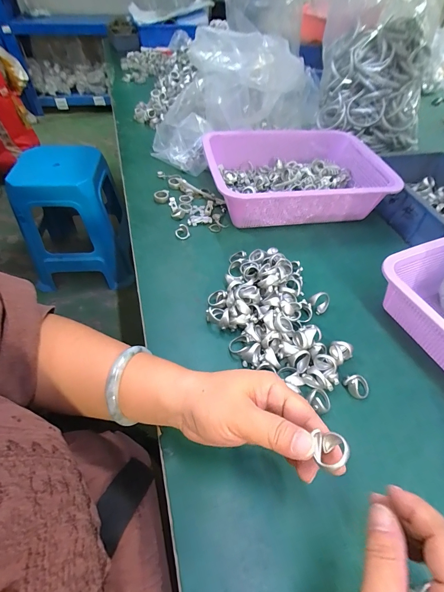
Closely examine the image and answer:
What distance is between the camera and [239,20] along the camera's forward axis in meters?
0.855

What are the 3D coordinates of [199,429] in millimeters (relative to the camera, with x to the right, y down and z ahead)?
(-17, 96, 217)

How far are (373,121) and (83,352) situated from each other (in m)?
0.699

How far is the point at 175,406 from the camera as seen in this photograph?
0.752 feet

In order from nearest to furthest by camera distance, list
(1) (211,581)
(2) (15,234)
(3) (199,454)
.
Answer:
(1) (211,581) < (3) (199,454) < (2) (15,234)

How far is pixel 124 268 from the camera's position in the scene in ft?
4.303

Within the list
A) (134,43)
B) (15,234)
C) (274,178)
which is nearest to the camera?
(274,178)

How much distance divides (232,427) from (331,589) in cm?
15.4

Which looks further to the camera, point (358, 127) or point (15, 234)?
point (15, 234)

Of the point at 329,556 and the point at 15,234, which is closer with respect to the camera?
the point at 329,556

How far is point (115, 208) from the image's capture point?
137.7 cm

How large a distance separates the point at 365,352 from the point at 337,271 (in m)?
0.134

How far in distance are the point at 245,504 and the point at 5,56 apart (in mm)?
2643

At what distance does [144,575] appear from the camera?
233 mm

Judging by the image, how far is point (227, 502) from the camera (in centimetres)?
25.8

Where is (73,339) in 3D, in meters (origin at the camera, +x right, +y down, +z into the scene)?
(-0.136, 0.040, 0.273)

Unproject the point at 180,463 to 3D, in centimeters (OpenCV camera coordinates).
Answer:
(-3.8, 15.3, 27.4)

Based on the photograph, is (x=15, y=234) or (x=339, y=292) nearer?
(x=339, y=292)

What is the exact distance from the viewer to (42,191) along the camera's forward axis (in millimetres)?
995

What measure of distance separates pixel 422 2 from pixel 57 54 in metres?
2.435

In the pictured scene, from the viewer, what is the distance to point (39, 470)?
0.175 meters

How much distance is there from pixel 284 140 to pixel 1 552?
665 mm

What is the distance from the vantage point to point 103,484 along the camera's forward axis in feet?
0.821
